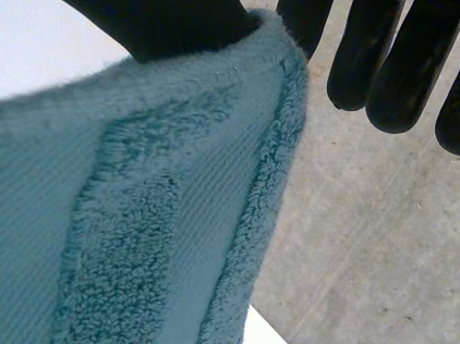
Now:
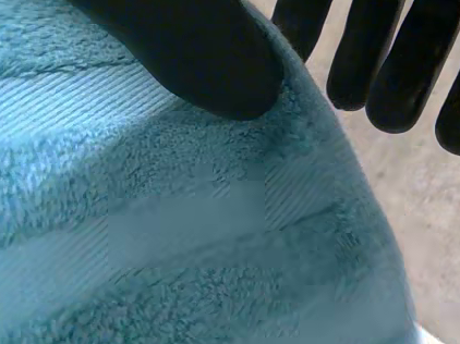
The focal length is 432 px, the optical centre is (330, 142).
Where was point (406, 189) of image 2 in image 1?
[434, 338]
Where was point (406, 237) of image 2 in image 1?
out of view
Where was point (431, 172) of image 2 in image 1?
out of view
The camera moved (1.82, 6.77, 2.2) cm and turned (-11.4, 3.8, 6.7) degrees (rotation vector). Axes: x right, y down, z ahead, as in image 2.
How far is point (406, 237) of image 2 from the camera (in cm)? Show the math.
In image 1: out of view, so can't triangulate
Depth by eye ≈ 66.3 cm
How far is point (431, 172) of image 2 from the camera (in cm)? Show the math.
In image 1: out of view, so can't triangulate
Depth by eye ≈ 64.9 cm
